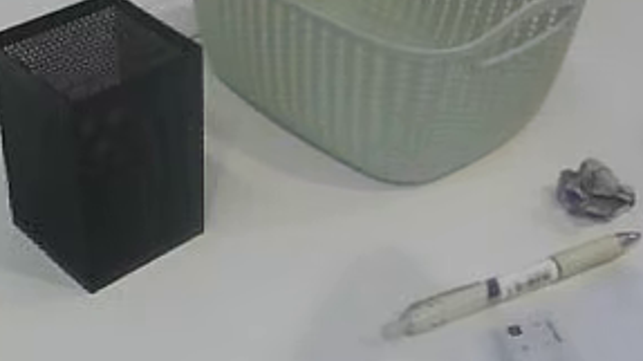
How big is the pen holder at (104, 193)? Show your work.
True size: about 13.2 cm
Opposite edges: (88, 1), (124, 274)
Size in pixels = sqrt((124 - 88)^2 + (274 - 1)^2) = 275 px
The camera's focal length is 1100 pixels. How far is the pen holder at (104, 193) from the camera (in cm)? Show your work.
Distance = focal length * true size / size in pixels = 1100 * 13.2 / 275 = 52.8 cm
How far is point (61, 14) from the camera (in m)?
0.52
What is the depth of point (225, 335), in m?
0.50
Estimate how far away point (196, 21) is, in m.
0.66
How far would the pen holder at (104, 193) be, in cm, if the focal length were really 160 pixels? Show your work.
Distance = focal length * true size / size in pixels = 160 * 13.2 / 275 = 7.7 cm
